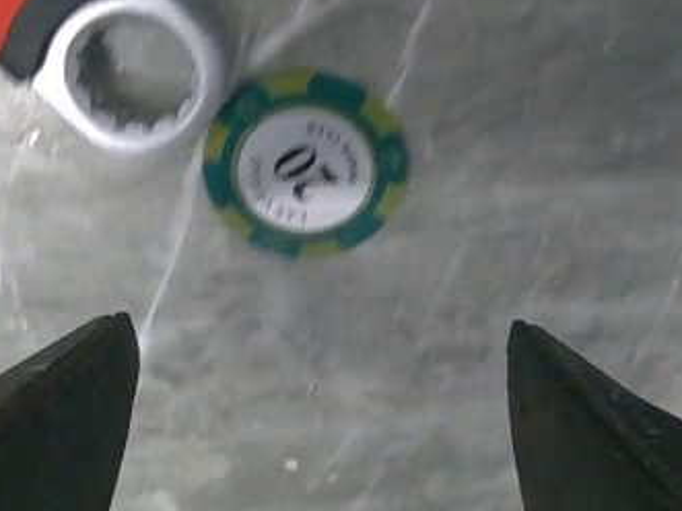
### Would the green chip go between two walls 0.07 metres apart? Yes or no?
yes

